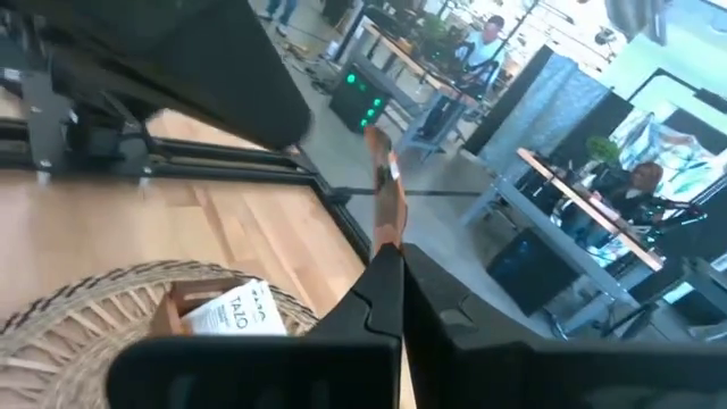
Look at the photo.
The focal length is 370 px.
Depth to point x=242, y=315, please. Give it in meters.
Maybe 0.363 meters.
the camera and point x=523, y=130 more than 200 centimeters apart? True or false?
True.
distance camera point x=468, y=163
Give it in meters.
That's 4.050 meters.
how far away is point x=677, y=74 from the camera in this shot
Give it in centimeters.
Around 309.9 centimeters.
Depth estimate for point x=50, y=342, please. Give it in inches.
Close to 12.2 inches.
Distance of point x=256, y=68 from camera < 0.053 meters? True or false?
False.
